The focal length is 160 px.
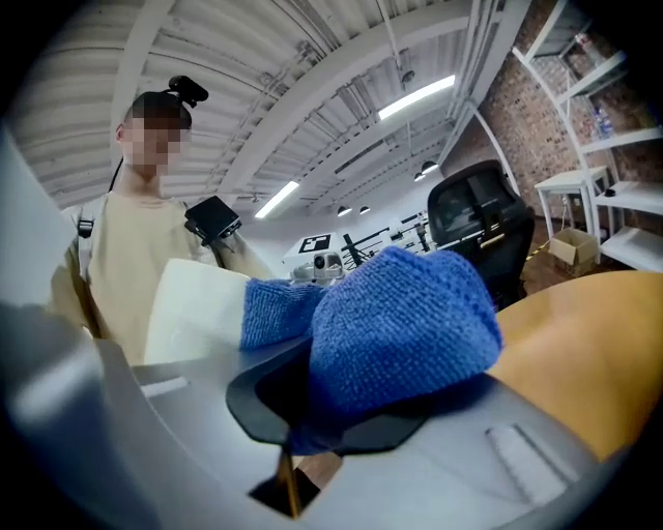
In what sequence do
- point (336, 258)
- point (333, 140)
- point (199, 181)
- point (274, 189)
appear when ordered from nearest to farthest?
point (336, 258) < point (199, 181) < point (333, 140) < point (274, 189)

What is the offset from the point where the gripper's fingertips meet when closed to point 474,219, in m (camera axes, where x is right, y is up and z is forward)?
(0.438, 0.170, 0.261)

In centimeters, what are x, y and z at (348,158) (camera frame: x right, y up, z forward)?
(34.7, 211.5, 297.1)

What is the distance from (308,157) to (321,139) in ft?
1.690

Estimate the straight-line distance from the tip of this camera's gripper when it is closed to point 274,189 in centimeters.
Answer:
390.2

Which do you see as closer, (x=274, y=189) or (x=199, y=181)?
(x=199, y=181)

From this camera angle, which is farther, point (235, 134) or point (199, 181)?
point (199, 181)

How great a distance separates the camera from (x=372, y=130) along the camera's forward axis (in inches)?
98.86

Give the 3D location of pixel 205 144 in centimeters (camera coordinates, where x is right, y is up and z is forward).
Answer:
(-156.1, 141.4, 134.6)

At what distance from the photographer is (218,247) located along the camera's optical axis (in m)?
0.337

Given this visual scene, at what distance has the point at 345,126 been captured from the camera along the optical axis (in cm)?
229.5

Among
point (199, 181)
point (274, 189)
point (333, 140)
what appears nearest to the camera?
point (199, 181)

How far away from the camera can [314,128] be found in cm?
206.4

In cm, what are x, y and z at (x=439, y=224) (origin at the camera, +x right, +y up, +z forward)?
(33.3, 10.7, 42.3)

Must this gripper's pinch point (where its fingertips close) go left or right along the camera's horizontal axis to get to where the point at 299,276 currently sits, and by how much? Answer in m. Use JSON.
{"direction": "left", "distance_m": 0.039}

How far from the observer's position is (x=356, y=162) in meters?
3.279

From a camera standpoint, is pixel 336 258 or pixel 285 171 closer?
pixel 336 258

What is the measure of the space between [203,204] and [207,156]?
2221 millimetres

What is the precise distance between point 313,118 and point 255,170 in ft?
3.790

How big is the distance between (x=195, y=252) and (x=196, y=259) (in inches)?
0.70

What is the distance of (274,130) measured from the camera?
1508mm

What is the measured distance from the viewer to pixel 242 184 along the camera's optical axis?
214.2 cm

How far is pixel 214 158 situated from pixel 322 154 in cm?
206.9

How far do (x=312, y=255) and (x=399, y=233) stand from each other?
2519 millimetres

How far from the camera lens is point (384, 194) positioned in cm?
471.6

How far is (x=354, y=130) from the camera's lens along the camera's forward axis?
250.4cm
